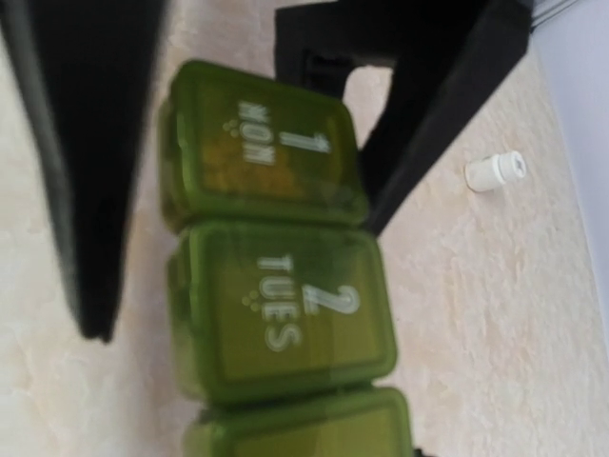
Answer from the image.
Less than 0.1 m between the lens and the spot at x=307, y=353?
yes

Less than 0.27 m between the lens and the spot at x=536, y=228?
no

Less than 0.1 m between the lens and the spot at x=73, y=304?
yes

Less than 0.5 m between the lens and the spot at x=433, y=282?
yes

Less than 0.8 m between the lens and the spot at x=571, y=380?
yes

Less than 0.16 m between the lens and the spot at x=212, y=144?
yes

